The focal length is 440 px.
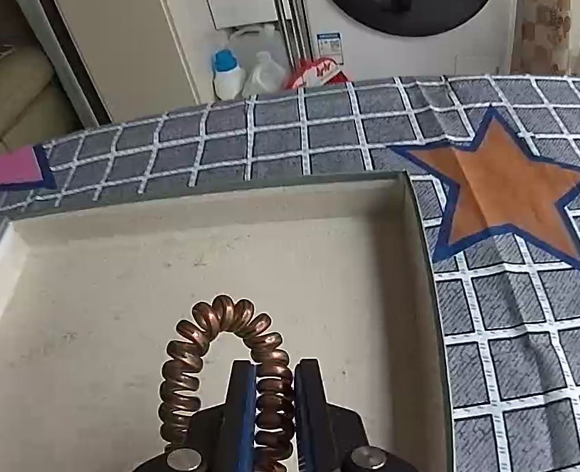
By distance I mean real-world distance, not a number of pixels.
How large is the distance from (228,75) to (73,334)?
1027mm

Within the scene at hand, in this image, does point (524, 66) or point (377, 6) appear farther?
point (524, 66)

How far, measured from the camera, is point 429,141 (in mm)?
310

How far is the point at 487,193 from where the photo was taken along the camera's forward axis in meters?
0.27

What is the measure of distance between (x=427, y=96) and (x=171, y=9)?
2.457 feet

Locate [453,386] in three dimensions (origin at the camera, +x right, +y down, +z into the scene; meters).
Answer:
(0.081, 0.072, 0.194)

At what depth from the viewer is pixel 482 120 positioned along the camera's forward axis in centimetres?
31.7

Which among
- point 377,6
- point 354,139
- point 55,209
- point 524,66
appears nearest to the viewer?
point 55,209

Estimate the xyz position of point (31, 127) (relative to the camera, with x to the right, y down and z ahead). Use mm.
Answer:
(-618, -272, 904)

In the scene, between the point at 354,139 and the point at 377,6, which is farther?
the point at 377,6

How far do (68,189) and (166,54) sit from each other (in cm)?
70.2

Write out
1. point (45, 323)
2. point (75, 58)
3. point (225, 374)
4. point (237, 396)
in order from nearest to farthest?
point (237, 396)
point (225, 374)
point (45, 323)
point (75, 58)

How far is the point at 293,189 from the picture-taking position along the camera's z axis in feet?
0.85

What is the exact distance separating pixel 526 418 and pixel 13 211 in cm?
43.2

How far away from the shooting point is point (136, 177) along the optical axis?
1.129 feet

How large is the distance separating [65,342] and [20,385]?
4.3cm

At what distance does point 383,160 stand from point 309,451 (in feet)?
0.83

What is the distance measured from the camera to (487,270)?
23.2 cm

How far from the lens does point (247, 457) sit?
74 mm

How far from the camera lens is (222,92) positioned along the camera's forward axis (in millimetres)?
1163

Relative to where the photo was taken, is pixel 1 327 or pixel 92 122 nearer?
pixel 1 327

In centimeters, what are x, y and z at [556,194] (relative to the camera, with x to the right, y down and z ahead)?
(18.3, -3.1, 26.0)

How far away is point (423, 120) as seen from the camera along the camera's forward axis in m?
0.33
